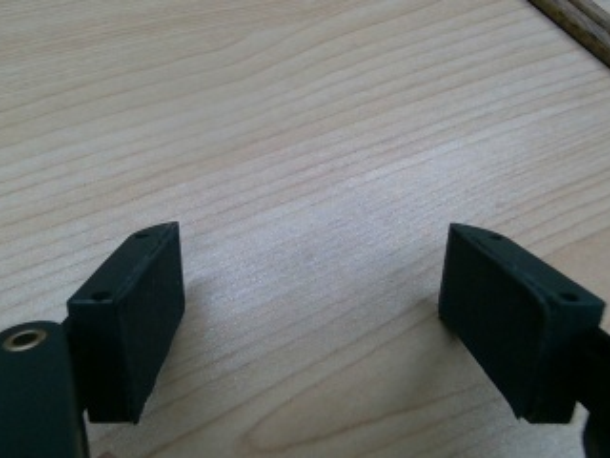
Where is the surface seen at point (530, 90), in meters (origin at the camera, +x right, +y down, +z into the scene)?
(0.080, -0.049, 0.153)

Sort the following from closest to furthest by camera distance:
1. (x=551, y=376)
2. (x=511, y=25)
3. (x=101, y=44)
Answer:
(x=551, y=376) → (x=101, y=44) → (x=511, y=25)

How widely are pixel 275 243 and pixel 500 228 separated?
0.06 m

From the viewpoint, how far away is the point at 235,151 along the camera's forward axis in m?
0.13

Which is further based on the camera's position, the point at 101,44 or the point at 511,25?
the point at 511,25

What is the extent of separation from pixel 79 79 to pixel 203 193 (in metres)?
0.07

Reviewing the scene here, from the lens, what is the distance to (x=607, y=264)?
4.68 inches

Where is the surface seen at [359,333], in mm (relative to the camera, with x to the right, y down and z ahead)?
(13, 26, 103)

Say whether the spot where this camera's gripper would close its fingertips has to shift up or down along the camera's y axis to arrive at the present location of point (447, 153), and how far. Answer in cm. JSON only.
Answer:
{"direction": "up", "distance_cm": 3.1}

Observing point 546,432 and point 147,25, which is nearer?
point 546,432

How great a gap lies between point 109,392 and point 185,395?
0.03 meters

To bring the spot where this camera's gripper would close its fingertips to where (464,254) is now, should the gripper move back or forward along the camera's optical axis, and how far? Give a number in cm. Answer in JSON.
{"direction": "back", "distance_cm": 2.8}

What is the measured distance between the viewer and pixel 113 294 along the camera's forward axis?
2.40 inches

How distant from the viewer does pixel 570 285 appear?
0.07 m

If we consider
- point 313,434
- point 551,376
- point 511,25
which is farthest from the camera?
point 511,25

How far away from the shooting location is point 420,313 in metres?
0.11

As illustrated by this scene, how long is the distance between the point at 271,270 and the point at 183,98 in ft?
0.23

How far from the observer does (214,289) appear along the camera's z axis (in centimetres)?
10.6

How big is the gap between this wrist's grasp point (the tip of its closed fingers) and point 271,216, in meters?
0.02

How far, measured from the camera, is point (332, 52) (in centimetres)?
15.6

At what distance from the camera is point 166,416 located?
9.0cm

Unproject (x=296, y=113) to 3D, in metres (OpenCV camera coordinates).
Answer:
(-0.003, -0.039, 0.139)

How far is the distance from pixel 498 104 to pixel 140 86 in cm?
12.5

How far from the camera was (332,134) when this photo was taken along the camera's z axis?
0.14 m

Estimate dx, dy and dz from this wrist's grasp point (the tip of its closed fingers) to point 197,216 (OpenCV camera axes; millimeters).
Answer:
(-31, -11, 2)

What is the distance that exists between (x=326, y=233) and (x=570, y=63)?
0.396 feet

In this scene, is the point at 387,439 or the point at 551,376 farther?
the point at 387,439
